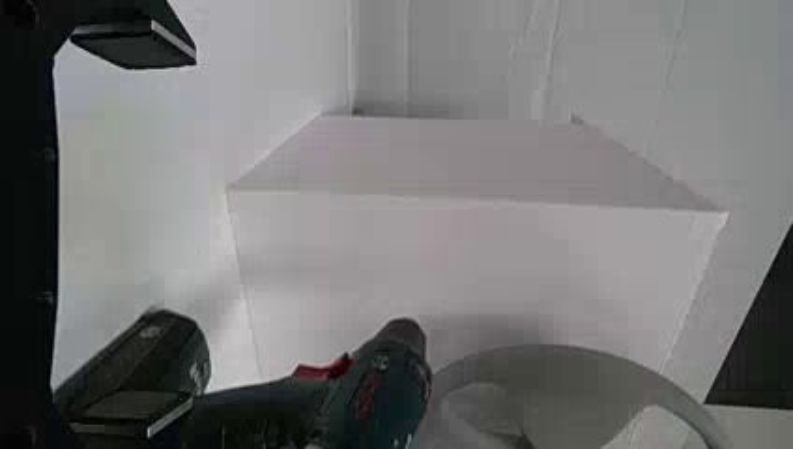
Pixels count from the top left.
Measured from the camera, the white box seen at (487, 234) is 33.6 cm away.
